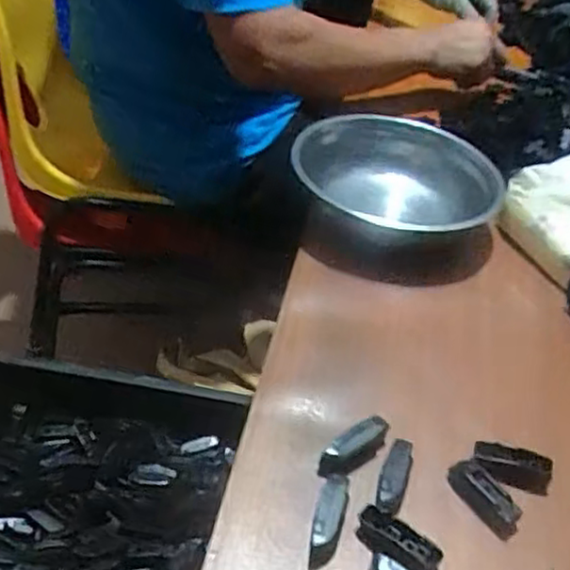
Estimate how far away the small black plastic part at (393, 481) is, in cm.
44.9
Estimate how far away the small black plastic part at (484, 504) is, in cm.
45.3
